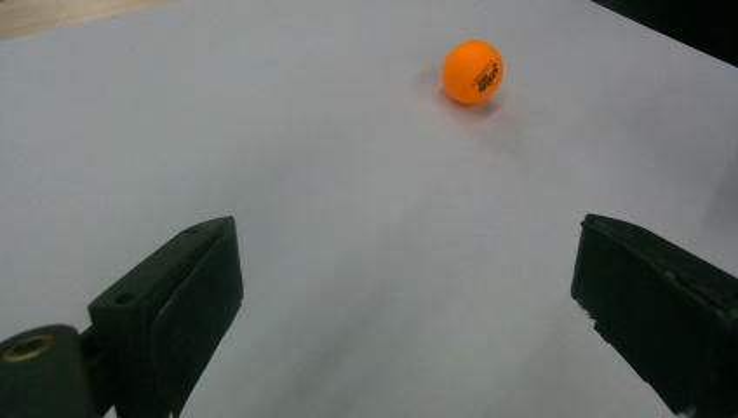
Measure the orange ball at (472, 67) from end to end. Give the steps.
Real size ≈ 3.8 cm
Edges: (472, 40), (472, 103)
Size in pixels = 103 − 40 = 63 px
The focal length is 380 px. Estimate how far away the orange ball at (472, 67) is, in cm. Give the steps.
Distance = focal length × real size / size in pixels = 380 × 3.8 / 63 = 22.9 cm
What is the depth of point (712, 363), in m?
0.053
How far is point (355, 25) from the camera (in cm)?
30.8
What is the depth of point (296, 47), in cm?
28.0
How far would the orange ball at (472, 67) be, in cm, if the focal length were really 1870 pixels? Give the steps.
Distance = focal length × real size / size in pixels = 1870 × 3.8 / 63 = 112.8 cm
